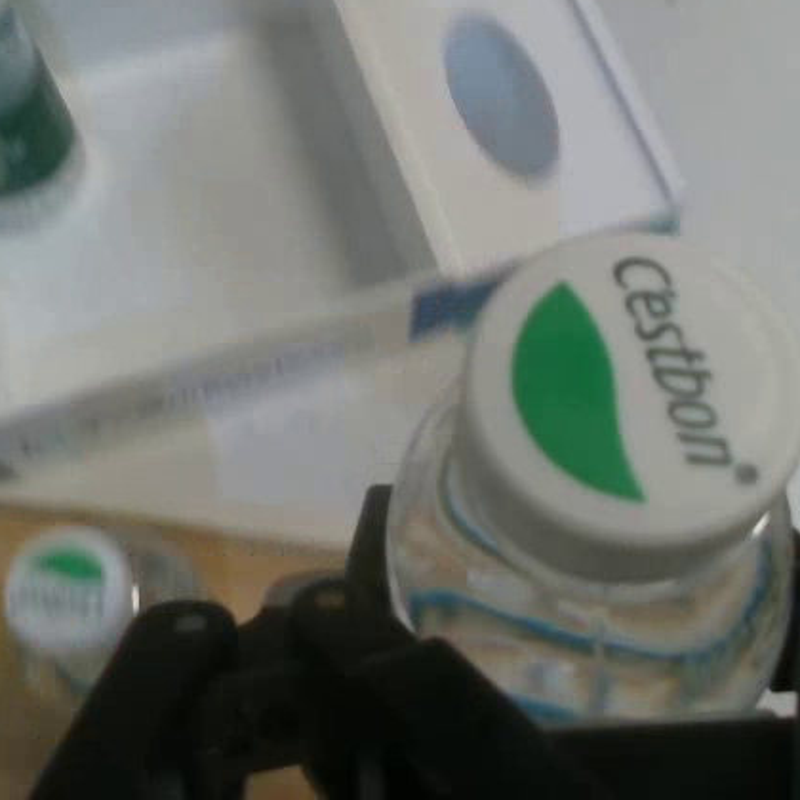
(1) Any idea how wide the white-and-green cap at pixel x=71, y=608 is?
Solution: Just about 33 millimeters.
